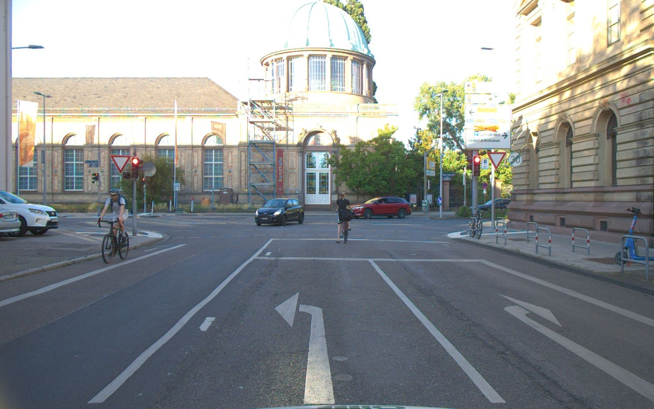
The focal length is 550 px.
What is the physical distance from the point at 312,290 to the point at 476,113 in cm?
1632

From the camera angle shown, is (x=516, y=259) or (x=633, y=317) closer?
(x=633, y=317)

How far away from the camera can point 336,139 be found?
5660 centimetres

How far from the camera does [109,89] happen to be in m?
63.2

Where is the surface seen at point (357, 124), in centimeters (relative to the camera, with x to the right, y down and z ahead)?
(265, -755, 5696)

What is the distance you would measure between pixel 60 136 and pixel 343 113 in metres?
29.8

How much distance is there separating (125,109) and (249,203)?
17551 mm

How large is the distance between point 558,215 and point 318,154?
36.8m

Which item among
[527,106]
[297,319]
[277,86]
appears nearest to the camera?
[297,319]

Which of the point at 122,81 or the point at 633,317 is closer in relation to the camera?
the point at 633,317

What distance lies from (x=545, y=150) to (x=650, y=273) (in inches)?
541

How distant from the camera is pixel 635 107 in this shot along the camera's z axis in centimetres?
1711

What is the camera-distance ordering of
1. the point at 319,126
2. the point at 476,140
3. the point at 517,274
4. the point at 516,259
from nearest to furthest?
the point at 517,274
the point at 516,259
the point at 476,140
the point at 319,126

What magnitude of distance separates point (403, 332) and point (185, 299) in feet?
12.1

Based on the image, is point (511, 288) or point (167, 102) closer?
point (511, 288)

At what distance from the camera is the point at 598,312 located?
762 cm

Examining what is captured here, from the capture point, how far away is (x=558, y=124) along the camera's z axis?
22.4 metres

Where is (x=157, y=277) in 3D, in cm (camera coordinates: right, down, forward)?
(-347, 145, 1091)

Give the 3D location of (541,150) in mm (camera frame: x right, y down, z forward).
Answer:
(9143, -2097, 24107)

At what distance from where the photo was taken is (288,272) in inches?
456

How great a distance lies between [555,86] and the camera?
2206 centimetres

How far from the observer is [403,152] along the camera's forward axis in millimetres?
51571

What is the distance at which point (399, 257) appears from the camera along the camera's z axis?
14927mm
